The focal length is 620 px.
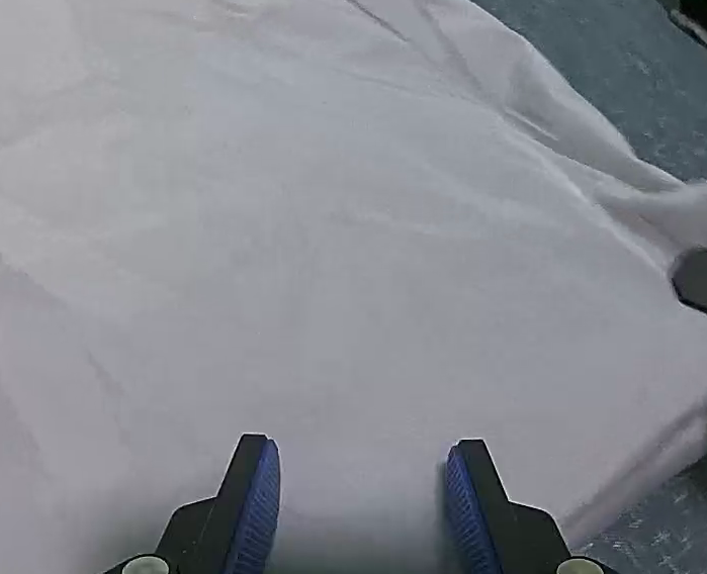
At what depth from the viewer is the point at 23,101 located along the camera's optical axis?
174 millimetres

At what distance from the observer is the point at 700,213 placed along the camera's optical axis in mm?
190

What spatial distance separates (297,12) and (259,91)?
0.157ft

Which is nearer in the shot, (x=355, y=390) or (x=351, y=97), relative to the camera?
(x=355, y=390)

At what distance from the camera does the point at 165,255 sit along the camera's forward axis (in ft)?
0.502

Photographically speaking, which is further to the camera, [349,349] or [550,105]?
[550,105]

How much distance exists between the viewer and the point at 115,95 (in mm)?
180

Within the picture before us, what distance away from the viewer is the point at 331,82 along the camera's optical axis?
0.198 m

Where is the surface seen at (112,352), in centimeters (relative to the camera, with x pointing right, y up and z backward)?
(-5.5, -1.5, -13.7)

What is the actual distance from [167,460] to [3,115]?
0.123 m

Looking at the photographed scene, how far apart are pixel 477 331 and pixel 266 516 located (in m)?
0.075

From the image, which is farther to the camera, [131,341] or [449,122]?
[449,122]

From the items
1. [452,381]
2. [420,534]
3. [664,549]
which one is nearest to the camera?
[420,534]

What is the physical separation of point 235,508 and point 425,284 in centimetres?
8.5

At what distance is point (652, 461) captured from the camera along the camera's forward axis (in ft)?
0.493

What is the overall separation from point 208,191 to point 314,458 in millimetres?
78

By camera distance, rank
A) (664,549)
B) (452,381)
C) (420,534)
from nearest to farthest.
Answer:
(420,534) < (452,381) < (664,549)

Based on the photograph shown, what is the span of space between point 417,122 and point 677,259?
96mm

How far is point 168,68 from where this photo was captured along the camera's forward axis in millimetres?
189

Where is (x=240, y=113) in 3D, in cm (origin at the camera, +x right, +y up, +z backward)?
(-3.4, 5.2, -18.3)

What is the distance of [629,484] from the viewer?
0.147m

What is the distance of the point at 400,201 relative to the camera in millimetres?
175

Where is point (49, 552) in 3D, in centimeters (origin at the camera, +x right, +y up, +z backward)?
(-6.4, -5.6, -11.4)
